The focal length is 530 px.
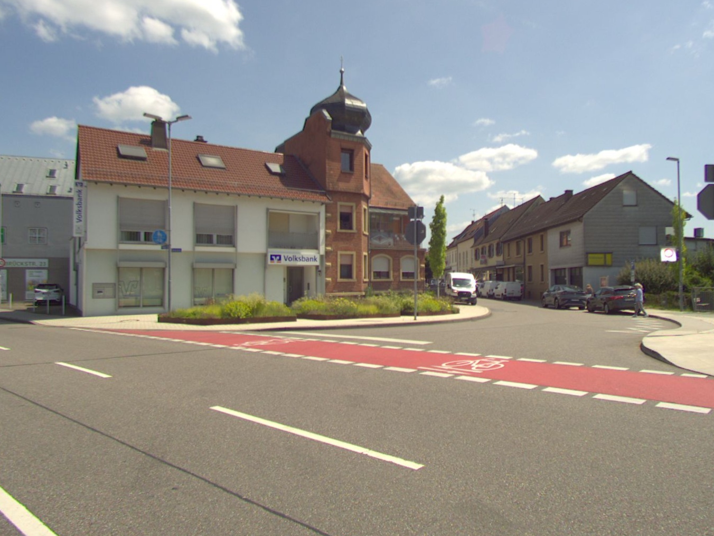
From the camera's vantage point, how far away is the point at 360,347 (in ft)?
39.5

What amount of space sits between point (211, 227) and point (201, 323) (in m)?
9.51

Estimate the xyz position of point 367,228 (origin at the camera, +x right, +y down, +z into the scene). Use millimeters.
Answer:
(666, -2423, 33255)

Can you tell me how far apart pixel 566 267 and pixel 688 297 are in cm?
1031

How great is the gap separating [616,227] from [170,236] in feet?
104

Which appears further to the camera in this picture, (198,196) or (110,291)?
(198,196)

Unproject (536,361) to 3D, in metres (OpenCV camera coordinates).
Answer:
(3.09, 1.56, 9.00)

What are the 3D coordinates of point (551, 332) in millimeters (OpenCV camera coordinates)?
(5742, 1846, 15407)

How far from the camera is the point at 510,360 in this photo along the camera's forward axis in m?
9.43

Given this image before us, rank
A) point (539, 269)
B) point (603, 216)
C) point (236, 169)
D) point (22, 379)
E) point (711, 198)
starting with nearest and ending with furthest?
point (22, 379) → point (711, 198) → point (236, 169) → point (603, 216) → point (539, 269)

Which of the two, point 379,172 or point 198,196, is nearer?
point 198,196

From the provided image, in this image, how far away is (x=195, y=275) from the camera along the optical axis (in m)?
27.3

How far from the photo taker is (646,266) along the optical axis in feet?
115

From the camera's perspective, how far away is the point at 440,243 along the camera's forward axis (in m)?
31.2

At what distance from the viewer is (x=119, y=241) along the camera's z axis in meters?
24.9

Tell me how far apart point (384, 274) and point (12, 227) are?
3000cm

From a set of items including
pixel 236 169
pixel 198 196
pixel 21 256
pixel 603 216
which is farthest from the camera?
pixel 21 256

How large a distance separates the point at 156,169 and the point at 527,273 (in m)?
37.9

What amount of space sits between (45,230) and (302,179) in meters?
24.5

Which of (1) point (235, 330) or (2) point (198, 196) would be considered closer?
(1) point (235, 330)

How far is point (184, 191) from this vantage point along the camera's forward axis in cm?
2548

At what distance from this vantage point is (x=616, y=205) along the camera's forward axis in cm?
3921

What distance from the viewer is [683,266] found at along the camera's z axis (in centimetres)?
3216
